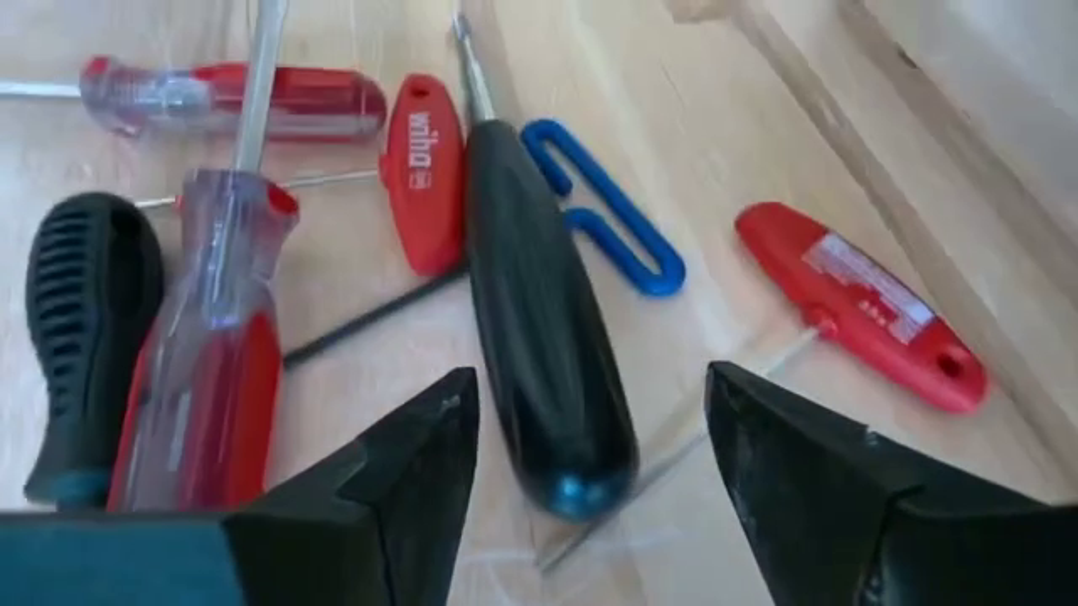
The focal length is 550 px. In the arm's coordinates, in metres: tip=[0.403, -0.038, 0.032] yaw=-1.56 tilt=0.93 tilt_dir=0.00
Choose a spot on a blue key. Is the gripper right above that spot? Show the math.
Blue key: at (608, 201)
Spot straight below the gripper: (588, 394)
Error right in the image ≈ 0.013 m
Error up in the image ≈ 0.078 m
Image right, in the arm's axes = (cos(yaw), sin(yaw)) = (cos(-1.56), sin(-1.56)) = (0.011, -1.000)
Image up, in the arm's axes = (-sin(yaw), cos(yaw)) = (1.000, 0.011)
Move = error right · image right + error up · image up = 0.013 · (0.011, -1.000) + 0.078 · (1.000, 0.011) = (0.078, -0.012) m
Target = tip + move = (0.403, -0.038) + (0.078, -0.012) = (0.481, -0.050) m
Length of the move = √(0.078² + (-0.012)²) = 0.079 m
Lined up (within 0.02 m)? 0.079 ≥ 0.02, so no
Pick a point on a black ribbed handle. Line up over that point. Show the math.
Black ribbed handle: at (85, 337)
Spot straight below the gripper: (588, 394)
Error right in the image ≈ -0.116 m
Error up in the image ≈ 0.017 m
Image right, in the arm's axes = (cos(yaw), sin(yaw)) = (cos(-1.56), sin(-1.56)) = (0.011, -1.000)
Image up, in the arm's axes = (-sin(yaw), cos(yaw)) = (1.000, 0.011)
Move = error right · image right + error up · image up = -0.116 · (0.011, -1.000) + 0.017 · (1.000, 0.011) = (0.016, 0.116) m
Target = tip + move = (0.403, -0.038) + (0.016, 0.116) = (0.419, 0.078) m
Length of the move = √(0.016² + 0.116²) = 0.117 m
Lined up before moving (within 0.02 m)? 0.117 ≥ 0.02, so no
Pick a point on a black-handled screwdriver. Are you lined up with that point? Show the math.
Black-handled screwdriver: at (539, 337)
Spot straight below the gripper: (588, 394)
Error right in the image ≈ -0.010 m
Error up in the image ≈ 0.013 m
Image right, in the arm's axes = (cos(yaw), sin(yaw)) = (cos(-1.56), sin(-1.56)) = (0.011, -1.000)
Image up, in the arm's axes = (-sin(yaw), cos(yaw)) = (1.000, 0.011)
Move = error right · image right + error up · image up = -0.010 · (0.011, -1.000) + 0.013 · (1.000, 0.011) = (0.013, 0.010) m
Target = tip + move = (0.403, -0.038) + (0.013, 0.010) = (0.416, -0.028) m
Length of the move = √(0.013² + 0.010²) = 0.016 m
Lined up (within 0.02 m)? 0.016 < 0.02, so yes
